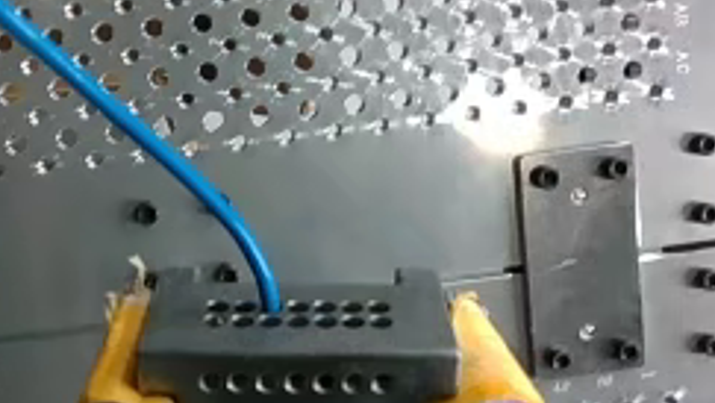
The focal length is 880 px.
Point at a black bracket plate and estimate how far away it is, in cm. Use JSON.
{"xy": [575, 180], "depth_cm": 38.0}
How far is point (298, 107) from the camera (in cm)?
36.9
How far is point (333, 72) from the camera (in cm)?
36.8
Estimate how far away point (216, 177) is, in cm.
37.0
